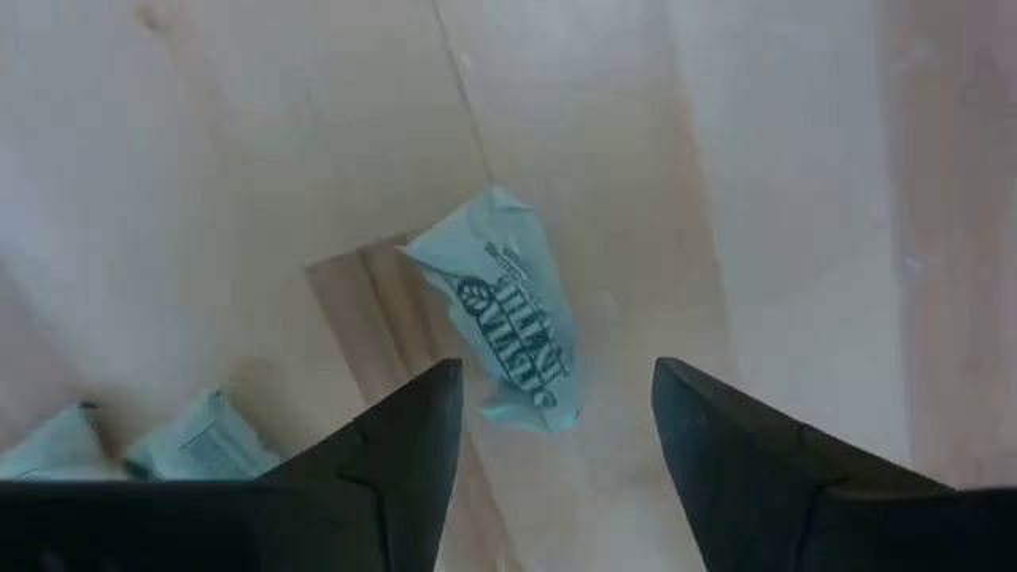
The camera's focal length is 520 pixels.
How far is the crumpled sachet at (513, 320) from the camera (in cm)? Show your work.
True span ≈ 5.5 cm
Endpoints: (457, 208), (567, 428)
Span in the image = √((567 − 457)² + (428 − 208)²) = 246 px
Depth = focal length × true span ÷ span in the image = 520 × 5.5 ÷ 246 = 11.6 cm
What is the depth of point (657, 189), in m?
0.11
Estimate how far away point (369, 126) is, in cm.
10.1
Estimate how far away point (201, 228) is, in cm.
10.3
